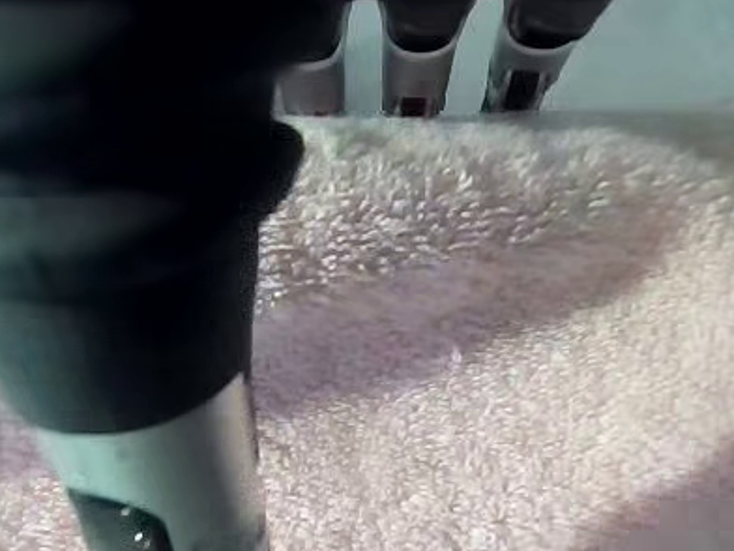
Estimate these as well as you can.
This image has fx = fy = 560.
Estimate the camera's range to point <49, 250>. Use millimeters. 47
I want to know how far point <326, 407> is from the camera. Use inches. 5
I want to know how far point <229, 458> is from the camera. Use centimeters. 6
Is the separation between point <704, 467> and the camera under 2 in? no
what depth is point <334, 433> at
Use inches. 5
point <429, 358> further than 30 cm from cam no
